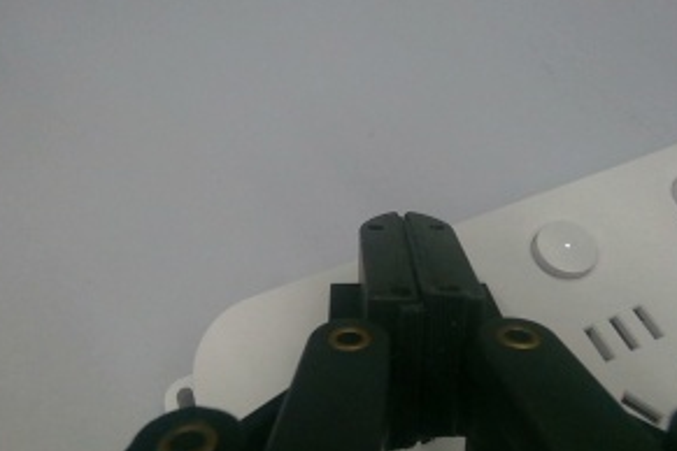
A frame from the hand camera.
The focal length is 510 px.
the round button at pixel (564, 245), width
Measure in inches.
0.6 inches
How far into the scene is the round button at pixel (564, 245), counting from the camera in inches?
4.7 inches
